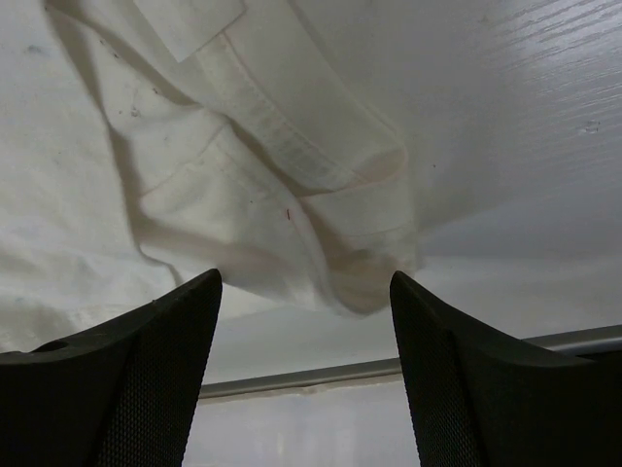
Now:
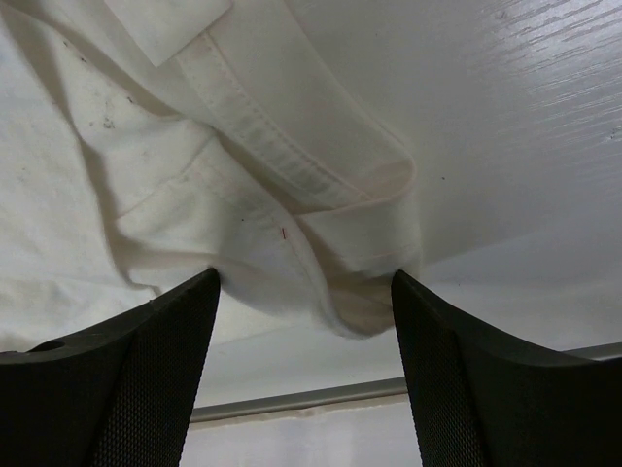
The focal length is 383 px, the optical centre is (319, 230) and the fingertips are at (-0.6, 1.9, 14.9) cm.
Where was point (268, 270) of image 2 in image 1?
[274, 249]
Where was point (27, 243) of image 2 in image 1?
[60, 221]
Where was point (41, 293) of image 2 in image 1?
[70, 266]
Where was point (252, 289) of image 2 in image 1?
[257, 270]
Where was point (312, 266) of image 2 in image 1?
[314, 246]
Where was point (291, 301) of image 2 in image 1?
[294, 281]
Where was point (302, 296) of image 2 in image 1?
[305, 276]
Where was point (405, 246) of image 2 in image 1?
[400, 227]
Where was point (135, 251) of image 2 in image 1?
[154, 229]
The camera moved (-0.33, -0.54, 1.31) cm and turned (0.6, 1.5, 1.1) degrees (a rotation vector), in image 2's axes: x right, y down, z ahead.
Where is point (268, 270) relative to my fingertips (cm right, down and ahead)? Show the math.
Match in image 1: (274, 249)
Lens distortion: small
Corrected for the turn = (274, 249) rotated by (-0.6, -1.5, -1.1) degrees = (264, 254)
Shift in y = 254 - 270 = -16 px
Pixels from centre = 254 - 230 = 24 px
Depth = (focal length * move down - pixels from centre * move ahead) / shift = (383 * (-0.54) - 24 * 1.31) / (-16) = (-206.82 - 31.44) / (-16) = -238.26 / (-16) = 14.9 cm
Right of the camera = (x - centre x) * depth / focal length = (268 - 319) * 14.9 / 383 = -2.0 cm
Down from the camera = (y - centre y) * depth / focal length = (270 - 230) * 14.9 / 383 = 1.6 cm
Offset = (right, down, depth) - fingertips = (-2.0, 1.6, 14.9) - (-0.6, 1.9, 14.9) = (-1.4, -0.3, 0.0) cm
Would closing now pinch that exact spot? yes
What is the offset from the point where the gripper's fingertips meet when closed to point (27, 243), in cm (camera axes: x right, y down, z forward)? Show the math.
Match in image 1: (60, 221)
Lens distortion: small
Corrected for the turn = (60, 221) rotated by (-0.6, -1.5, -1.1) degrees = (45, 230)
Shift in x = 45 - 27 = 18 px
Pixels from centre = 45 - 319 = -274 px
Depth = (focal length * move right - pixels from centre * move ahead) / shift = (383 * (-0.33) - (-274) * 1.31) / 18 = (-126.39 - (-358.94)) / 18 = 232.55 / 18 = 12.9 cm
Right of the camera: about -10.0 cm
Down from the camera: about 0.4 cm
Offset = (right, down, depth) - fingertips = (-10.0, 0.4, 12.9) - (-0.6, 1.9, 14.9) = (-9.4, -1.5, -2.0) cm
Would closing now pinch that exact spot? no
